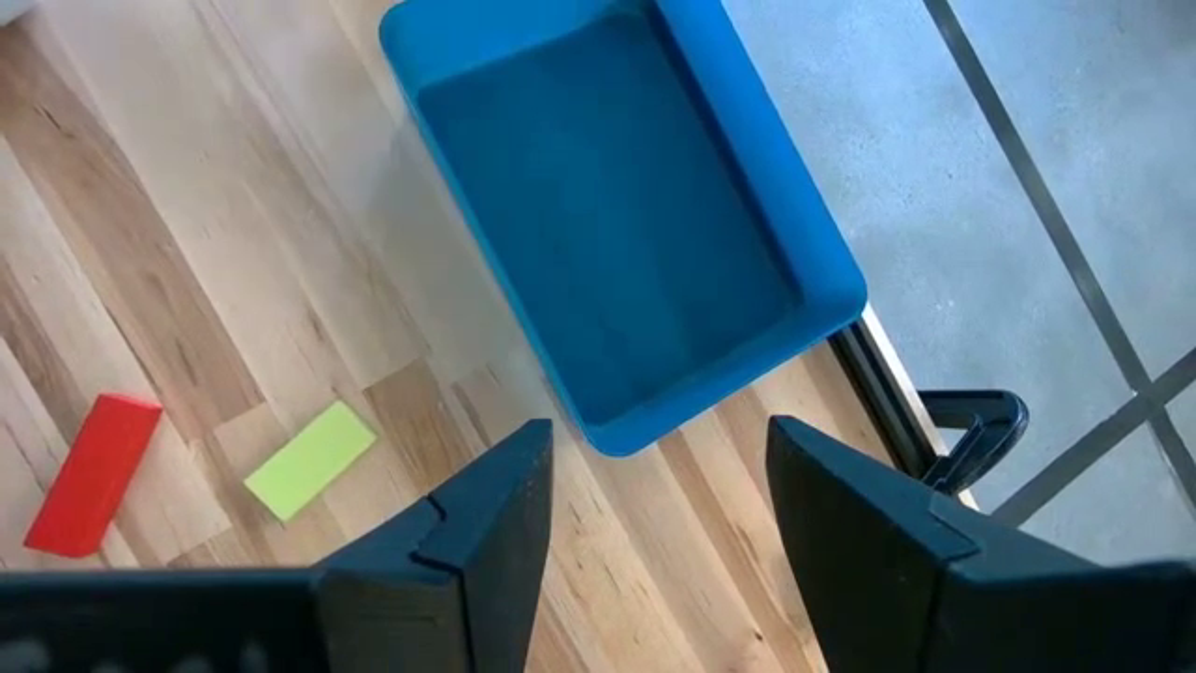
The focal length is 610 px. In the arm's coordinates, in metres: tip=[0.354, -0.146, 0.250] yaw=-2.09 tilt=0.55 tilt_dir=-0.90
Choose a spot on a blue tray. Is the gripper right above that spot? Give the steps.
Blue tray: pixel (675, 268)
Going straight down, the gripper lands at: (528, 433)
Gap right in the image ≈ 0.094 m
Gap up in the image ≈ 0.106 m
Image right, in the arm's axes = (cos(yaw), sin(yaw)) = (cos(-2.09), sin(-2.09)) = (-0.496, -0.868)
Image up, in the arm's axes = (-sin(yaw), cos(yaw)) = (0.868, -0.496)
Move = gap right · image right + gap up · image up = 0.094 · (-0.496, -0.868) + 0.106 · (0.868, -0.496) = (0.045, -0.134) m
Goal = tip + move = (0.354, -0.146) + (0.045, -0.134) = (0.399, -0.280) m
Length of the move = √(0.045² + (-0.134)²) = 0.141 m
Lined up (within 0.02 m)? 0.141 ≥ 0.02, so no
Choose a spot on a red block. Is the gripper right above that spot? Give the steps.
Red block: pixel (98, 470)
Going straight down, the gripper lands at: (528, 433)
Gap right in the image ≈ -0.213 m
Gap up in the image ≈ -0.019 m
Image right, in the arm's axes = (cos(yaw), sin(yaw)) = (cos(-2.09), sin(-2.09)) = (-0.496, -0.868)
Image up, in the arm's axes = (-sin(yaw), cos(yaw)) = (0.868, -0.496)
Move = gap right · image right + gap up · image up = -0.213 · (-0.496, -0.868) + (-0.019) · (0.868, -0.496) = (0.089, 0.194) m
Goal = tip + move = (0.354, -0.146) + (0.089, 0.194) = (0.443, 0.048) m
Length of the move = √(0.089² + 0.194²) = 0.213 m
Lined up (within 0.02 m)? 0.213 ≥ 0.02, so no
